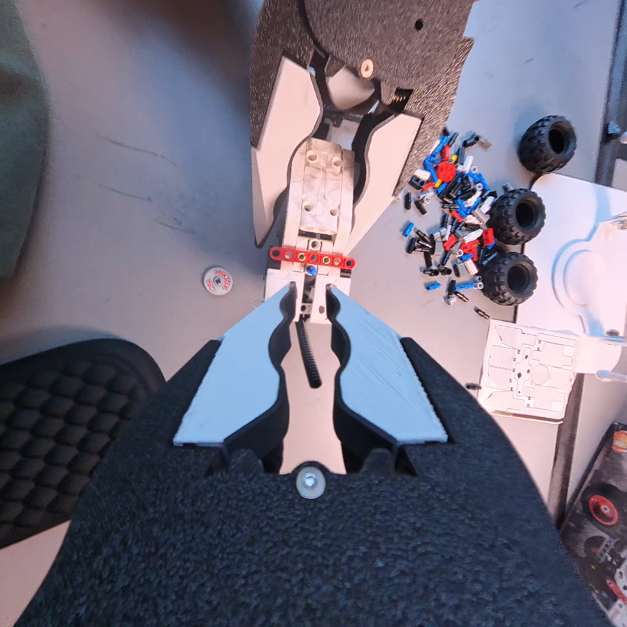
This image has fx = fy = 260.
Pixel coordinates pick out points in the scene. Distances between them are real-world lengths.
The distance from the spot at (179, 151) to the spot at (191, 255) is 3.4 inches.
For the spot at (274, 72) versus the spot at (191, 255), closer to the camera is the spot at (274, 72).
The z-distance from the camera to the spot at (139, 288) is 8.5 inches.
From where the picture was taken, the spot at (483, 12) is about 10.8 inches away.
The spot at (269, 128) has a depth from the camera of 5.4 inches.
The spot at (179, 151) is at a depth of 8.6 inches.
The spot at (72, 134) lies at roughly 7.9 inches from the camera.
